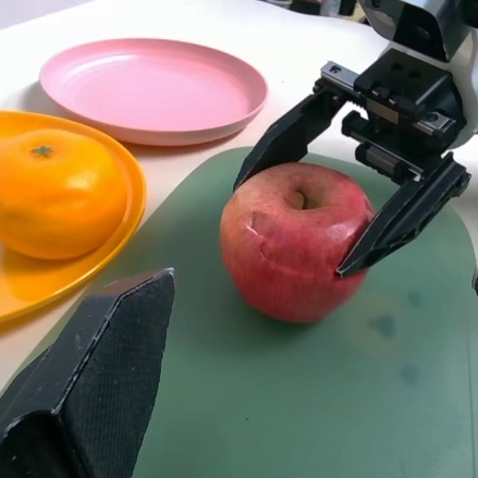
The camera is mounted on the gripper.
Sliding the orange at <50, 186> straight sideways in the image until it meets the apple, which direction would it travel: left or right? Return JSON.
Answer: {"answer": "right"}
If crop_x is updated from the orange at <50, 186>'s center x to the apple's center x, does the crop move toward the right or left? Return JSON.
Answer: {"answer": "right"}
